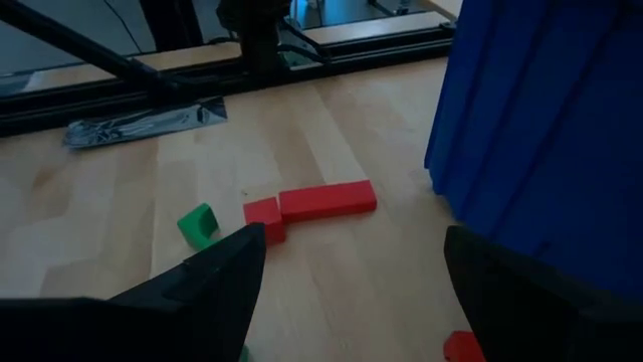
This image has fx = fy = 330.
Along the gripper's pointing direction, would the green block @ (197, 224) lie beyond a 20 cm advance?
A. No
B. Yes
A
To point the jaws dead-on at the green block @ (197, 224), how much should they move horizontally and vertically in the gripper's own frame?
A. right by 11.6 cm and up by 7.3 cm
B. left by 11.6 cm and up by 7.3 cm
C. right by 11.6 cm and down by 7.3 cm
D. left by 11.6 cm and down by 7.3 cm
D
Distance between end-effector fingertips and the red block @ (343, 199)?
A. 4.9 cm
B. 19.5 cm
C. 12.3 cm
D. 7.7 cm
B
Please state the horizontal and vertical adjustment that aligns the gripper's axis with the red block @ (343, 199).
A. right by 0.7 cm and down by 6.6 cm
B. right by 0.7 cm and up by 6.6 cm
A
